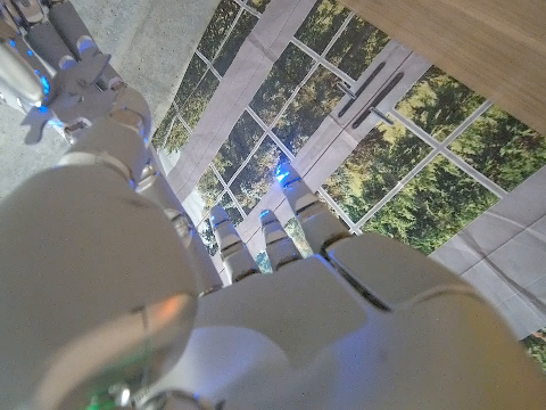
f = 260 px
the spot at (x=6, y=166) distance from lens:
796mm
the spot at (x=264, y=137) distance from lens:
708mm
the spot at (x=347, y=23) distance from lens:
617mm
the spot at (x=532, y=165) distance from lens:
440mm
